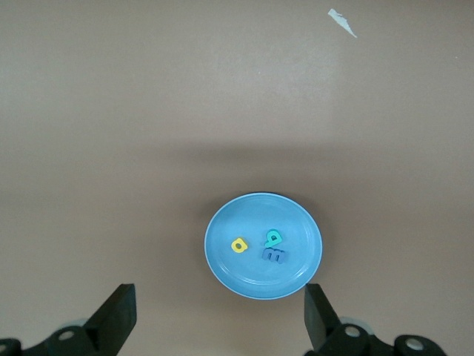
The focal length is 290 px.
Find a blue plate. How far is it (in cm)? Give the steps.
Position in the image: (252, 272)
Edge pixels: (204, 246), (321, 246)
Size in the image = 321 - 204 = 117 px
Physical size: about 19.6 cm
Depth = focal length * physical size / size in the image = 290 * 19.6 / 117 = 48.6 cm
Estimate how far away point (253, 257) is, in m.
0.51
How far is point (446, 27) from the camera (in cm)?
40.2
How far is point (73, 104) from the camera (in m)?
0.47
